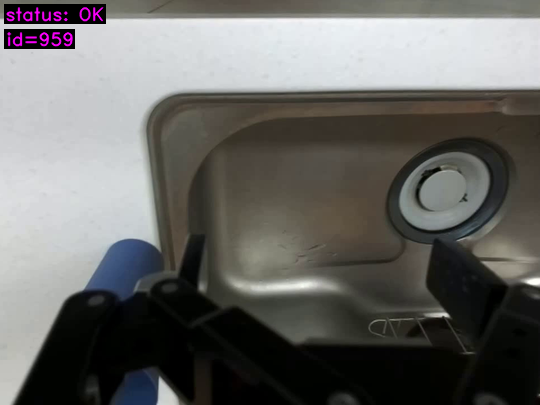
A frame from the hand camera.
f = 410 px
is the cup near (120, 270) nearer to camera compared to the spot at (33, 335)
Yes
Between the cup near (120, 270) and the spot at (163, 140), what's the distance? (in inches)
4.7 inches
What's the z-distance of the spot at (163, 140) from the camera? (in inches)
14.4 inches
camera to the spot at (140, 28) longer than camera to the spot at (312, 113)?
No
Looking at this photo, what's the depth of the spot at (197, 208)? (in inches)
21.8 inches
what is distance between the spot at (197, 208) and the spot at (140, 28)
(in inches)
11.1 inches
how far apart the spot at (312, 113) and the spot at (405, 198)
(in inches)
14.3 inches
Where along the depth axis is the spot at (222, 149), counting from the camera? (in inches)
22.1 inches
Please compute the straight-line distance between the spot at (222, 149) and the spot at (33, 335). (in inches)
12.7 inches
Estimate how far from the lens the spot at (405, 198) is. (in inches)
26.9 inches
